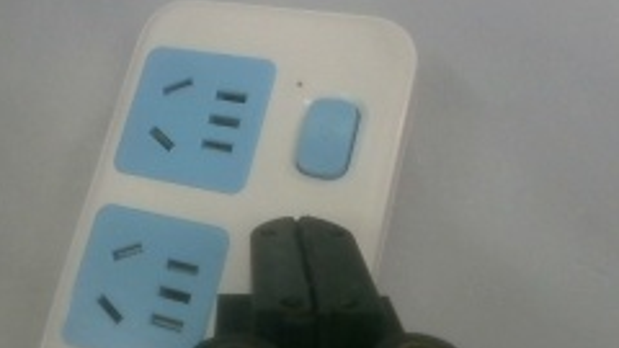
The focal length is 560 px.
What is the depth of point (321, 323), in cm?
7.6
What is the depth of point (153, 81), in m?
0.140
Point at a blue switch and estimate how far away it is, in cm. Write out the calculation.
Location: (328, 127)
Edge pixels: (319, 175), (336, 100)
Span in the image = sqrt((336 - 319)^2 + (175 - 100)^2) = 77 px
True span ≈ 1.8 cm
Distance from the camera = focal length * true span / span in the image = 560 * 1.8 / 77 = 13.1 cm
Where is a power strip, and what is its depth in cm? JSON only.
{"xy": [256, 132], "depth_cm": 13.1}
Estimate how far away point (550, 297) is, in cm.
15.2
